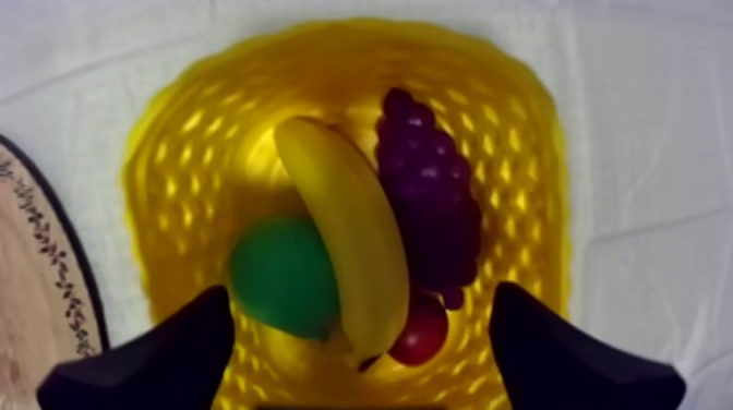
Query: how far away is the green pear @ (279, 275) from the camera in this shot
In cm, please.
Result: The green pear @ (279, 275) sits about 19.8 cm away.
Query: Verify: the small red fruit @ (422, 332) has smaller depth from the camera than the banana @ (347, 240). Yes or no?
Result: No.
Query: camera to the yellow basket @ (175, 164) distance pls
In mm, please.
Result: That's 163 mm.
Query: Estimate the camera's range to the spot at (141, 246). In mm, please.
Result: It's 141 mm away.
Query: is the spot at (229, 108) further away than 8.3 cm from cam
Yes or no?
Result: Yes.
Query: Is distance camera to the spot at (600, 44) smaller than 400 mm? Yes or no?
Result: Yes.
